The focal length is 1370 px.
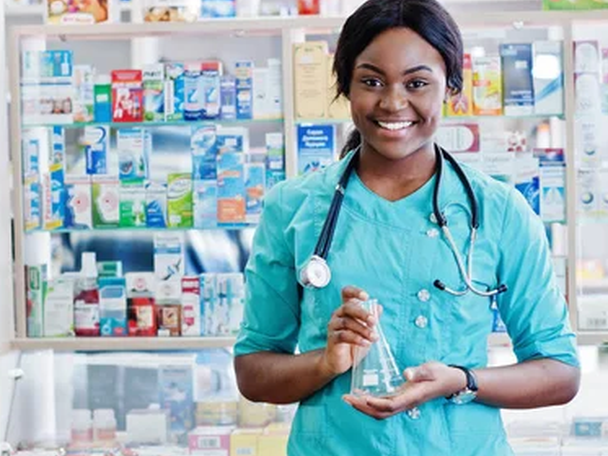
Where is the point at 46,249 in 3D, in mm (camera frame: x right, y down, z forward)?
(-746, 64, 3931)

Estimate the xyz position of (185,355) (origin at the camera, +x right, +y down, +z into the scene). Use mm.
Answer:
(-336, 362, 3854)

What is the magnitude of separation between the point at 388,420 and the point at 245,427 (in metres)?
1.88

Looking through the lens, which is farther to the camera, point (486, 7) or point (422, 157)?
point (486, 7)

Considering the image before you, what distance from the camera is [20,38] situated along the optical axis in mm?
3812

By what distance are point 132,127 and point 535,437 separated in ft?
4.60

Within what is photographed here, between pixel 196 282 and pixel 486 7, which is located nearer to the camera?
pixel 196 282

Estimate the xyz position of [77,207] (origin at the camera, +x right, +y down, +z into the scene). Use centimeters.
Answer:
(-64, -6, 383)

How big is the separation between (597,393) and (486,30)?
104 cm

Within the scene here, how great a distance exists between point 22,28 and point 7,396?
3.35ft

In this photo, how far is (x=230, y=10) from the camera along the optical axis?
5.76 metres

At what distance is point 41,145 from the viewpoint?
383 cm

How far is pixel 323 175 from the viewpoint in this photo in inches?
80.9

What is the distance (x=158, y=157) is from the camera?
387cm

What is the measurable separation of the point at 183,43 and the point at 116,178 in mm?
2444

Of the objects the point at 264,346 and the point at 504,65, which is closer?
the point at 264,346

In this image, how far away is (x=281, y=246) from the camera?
2030mm

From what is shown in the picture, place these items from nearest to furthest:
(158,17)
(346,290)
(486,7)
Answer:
1. (346,290)
2. (158,17)
3. (486,7)

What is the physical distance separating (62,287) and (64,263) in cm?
13

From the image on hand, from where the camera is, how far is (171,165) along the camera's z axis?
12.6 feet

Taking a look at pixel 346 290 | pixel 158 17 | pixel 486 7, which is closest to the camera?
pixel 346 290

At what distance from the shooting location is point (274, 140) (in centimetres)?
382

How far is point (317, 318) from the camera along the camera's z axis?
197cm
